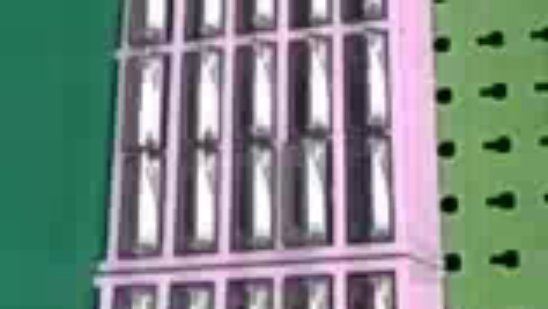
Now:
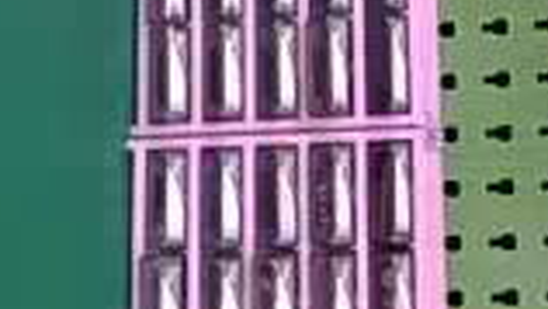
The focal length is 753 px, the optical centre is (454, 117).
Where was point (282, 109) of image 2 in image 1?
[257, 239]
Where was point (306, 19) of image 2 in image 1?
[285, 142]
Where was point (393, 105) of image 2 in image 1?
[375, 233]
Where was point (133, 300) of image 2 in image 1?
out of view
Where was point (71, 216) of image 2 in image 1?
out of view
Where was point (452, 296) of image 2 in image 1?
out of view
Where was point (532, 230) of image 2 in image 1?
out of view
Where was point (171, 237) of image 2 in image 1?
out of view
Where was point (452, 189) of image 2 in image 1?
out of view
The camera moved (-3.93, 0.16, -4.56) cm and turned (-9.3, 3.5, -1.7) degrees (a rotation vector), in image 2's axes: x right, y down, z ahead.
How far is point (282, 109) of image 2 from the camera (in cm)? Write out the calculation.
In image 1: (257, 239)
Lens distortion: small
With the camera's turn undone = (257, 239) rotated by (9.3, -3.5, 1.7) degrees = (208, 110)
Shift in x = 208 − 282 = -74 px
Pixels from centre = 208 − 454 = -246 px
Depth = (focal length × move right − pixels from centre × move ahead) / shift = (753 × (-3.93) − (-246) × (-4.56)) / (-74) = (-2959.29 − 1121.76) / (-74) = -4081.05 / (-74) = 55.1 cm
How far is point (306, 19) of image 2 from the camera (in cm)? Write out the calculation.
In image 1: (285, 142)
Lens distortion: small
With the camera's turn undone = (285, 142) rotated by (9.3, -3.5, 1.7) degrees = (235, 13)
Shift in x = 235 − 306 = -71 px
Pixels from centre = 235 − 454 = -219 px
Depth = (focal length × move right − pixels from centre × move ahead) / shift = (753 × (-3.93) − (-219) × (-4.56)) / (-71) = (-2959.29 − 998.64) / (-71) = -3957.93 / (-71) = 55.7 cm
